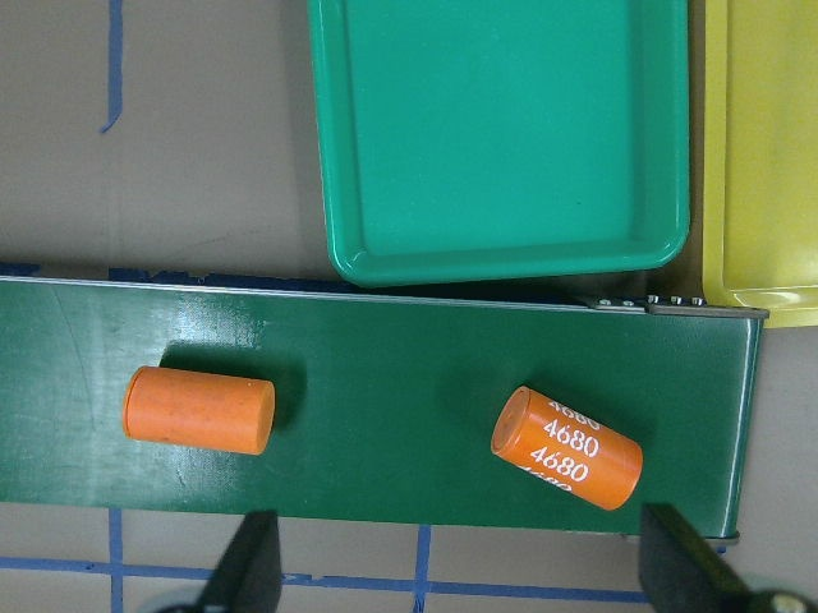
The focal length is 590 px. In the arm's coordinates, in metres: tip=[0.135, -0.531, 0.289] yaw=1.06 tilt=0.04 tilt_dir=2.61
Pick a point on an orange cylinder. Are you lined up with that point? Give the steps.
Orange cylinder: at (564, 447)
Going straight down, the gripper lands at: (431, 370)
Error right in the picture ~ 0.080 m
Error up in the picture ~ -0.045 m
Picture right, in the arm's axes = (cos(yaw), sin(yaw)) = (cos(1.06), sin(1.06)) = (0.489, 0.872)
Picture up, in the arm's axes = (-sin(yaw), cos(yaw)) = (-0.872, 0.489)
Move = error right * picture right + error up * picture up = 0.080 * (0.489, 0.872) + (-0.045) * (-0.872, 0.489) = (0.078, 0.048) m
Target = tip + move = (0.135, -0.531) + (0.078, 0.048) = (0.213, -0.483) m
Length of the move = sqrt(0.078**2 + 0.048**2) = 0.092 m
Lined up (within 0.02 m)? 0.092 >= 0.02, so no
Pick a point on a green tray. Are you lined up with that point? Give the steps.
Green tray: at (504, 137)
Going straight down, the gripper lands at: (431, 370)
Error right in the picture ~ 0.058 m
Error up in the picture ~ 0.159 m
Picture right, in the arm's axes = (cos(yaw), sin(yaw)) = (cos(1.06), sin(1.06)) = (0.489, 0.872)
Picture up, in the arm's axes = (-sin(yaw), cos(yaw)) = (-0.872, 0.489)
Move = error right * picture right + error up * picture up = 0.058 * (0.489, 0.872) + 0.159 * (-0.872, 0.489) = (-0.110, 0.128) m
Target = tip + move = (0.135, -0.531) + (-0.110, 0.128) = (0.025, -0.403) m
Length of the move = sqrt((-0.110)**2 + 0.128**2) = 0.169 m
Lined up (within 0.02 m)? 0.169 >= 0.02, so no
